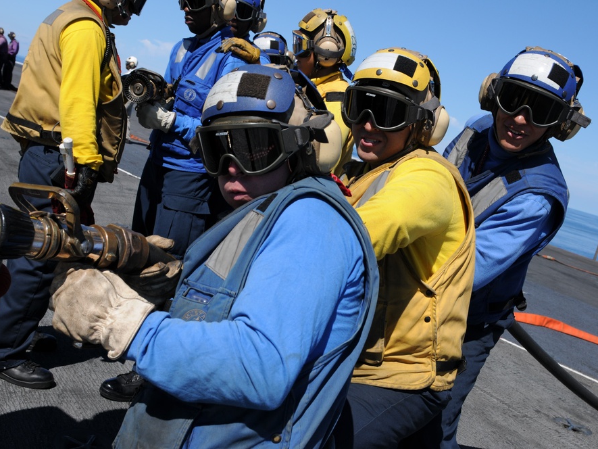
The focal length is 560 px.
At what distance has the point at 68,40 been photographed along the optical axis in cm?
336

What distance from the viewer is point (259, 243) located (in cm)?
156

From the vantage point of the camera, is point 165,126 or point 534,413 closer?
point 165,126

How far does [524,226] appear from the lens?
289cm

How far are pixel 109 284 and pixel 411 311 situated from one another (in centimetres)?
119

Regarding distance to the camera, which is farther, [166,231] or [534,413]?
[534,413]

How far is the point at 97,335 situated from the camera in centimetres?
152

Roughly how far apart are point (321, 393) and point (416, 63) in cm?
155

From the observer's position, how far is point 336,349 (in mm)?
1640

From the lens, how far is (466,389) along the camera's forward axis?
3.19 m

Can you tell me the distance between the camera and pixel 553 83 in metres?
3.07

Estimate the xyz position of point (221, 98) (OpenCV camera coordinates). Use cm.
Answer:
(-24, -39, 172)

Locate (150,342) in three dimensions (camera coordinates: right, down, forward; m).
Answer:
(-0.39, 0.31, 1.47)

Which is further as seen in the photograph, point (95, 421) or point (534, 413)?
point (534, 413)

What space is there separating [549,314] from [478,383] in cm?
417

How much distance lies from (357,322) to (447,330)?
0.74 meters

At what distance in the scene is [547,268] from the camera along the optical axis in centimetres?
1351

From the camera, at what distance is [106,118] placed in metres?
3.73

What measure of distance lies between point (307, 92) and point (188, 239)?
7.51 feet

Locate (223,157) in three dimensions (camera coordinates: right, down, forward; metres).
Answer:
(-0.24, -0.21, 1.78)

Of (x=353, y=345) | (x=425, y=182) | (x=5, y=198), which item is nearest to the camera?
(x=353, y=345)

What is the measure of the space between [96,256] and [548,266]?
551 inches

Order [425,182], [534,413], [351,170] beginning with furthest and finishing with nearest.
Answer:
[534,413] > [351,170] > [425,182]
